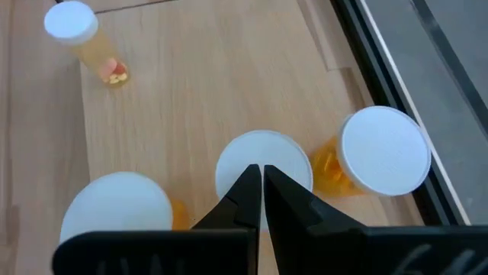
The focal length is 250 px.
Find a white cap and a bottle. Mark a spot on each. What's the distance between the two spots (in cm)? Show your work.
White cap: pixel (383, 150), depth ≈ 12.0 cm
Bottle: pixel (70, 18), depth ≈ 14.0 cm
Gap across the image ≈ 18.3 cm
Depth gap = 14.0 - 12.0 = 2.0 cm
Total distance = √(gap across the image² + depth gap²) = √(18.3² + 2.0²) = 18.4 cm
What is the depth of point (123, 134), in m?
0.184
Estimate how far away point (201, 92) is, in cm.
19.8
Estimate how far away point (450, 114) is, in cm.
105.0
